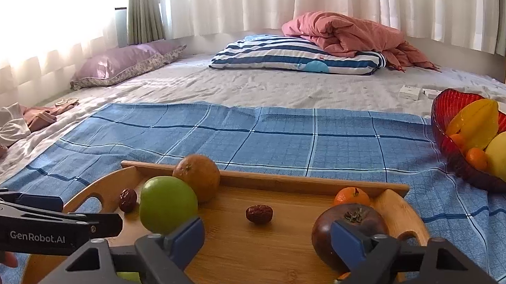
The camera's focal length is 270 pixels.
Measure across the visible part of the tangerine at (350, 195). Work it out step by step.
True span ≈ 3.5 cm
Endpoints: (335, 195), (369, 197)
Span in pixels = √((369 - 335)² + (197 - 195)²) = 34 px
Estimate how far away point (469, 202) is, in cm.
27.0
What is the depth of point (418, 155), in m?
0.37
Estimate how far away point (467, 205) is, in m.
0.26
